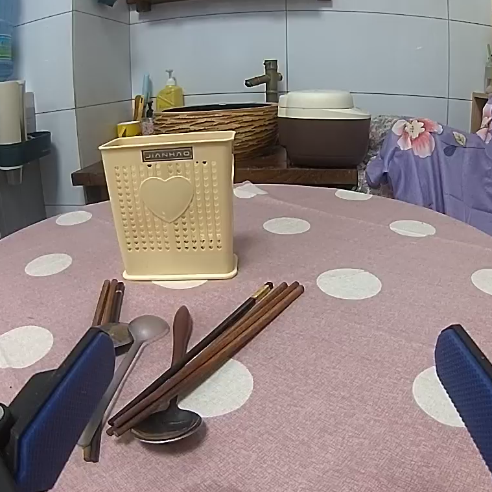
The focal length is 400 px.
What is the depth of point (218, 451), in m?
0.22
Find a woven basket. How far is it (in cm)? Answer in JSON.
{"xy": [253, 123], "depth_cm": 103.9}
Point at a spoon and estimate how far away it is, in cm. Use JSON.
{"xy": [170, 424], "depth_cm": 22.2}
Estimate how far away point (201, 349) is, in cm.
30.3
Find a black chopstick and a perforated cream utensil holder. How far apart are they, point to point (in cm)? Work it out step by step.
Black chopstick: at (264, 290), depth ≈ 40.1 cm
Perforated cream utensil holder: at (170, 185), depth ≈ 39.9 cm
Gap across the image ≈ 14.4 cm
Depth gap = 40.1 − 39.9 = 0.2 cm
Distance = √(gap across the image² + depth gap²) = √(14.4² + 0.2²) = 14.4 cm
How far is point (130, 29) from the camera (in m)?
1.33
